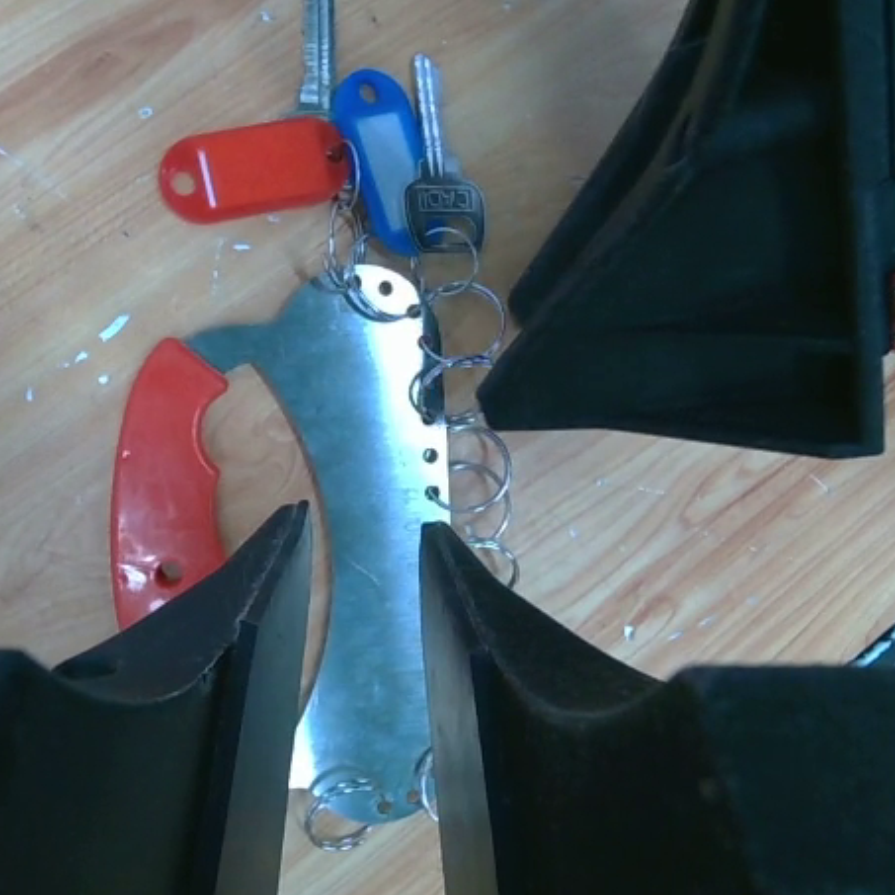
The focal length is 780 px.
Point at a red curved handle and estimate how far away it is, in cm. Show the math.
Pixel: (164, 534)
Edges: (113, 482), (216, 483)
Size in the image = √((216 - 113)² + (483 - 482)²) = 103 px
True size ≈ 2.5 cm
Depth = focal length × true size / size in the image = 780 × 2.5 / 103 = 18.9 cm
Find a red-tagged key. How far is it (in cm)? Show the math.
Pixel: (275, 164)
Edges: (160, 186), (343, 154)
Size in the image = √((343 - 160)² + (186 - 154)²) = 186 px
True size ≈ 4.7 cm
Depth = focal length × true size / size in the image = 780 × 4.7 / 186 = 19.7 cm
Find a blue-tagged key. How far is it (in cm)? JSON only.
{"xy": [376, 119], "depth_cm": 19.9}
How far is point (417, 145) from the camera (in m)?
0.204
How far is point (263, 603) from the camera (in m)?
0.097
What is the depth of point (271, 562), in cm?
11.3
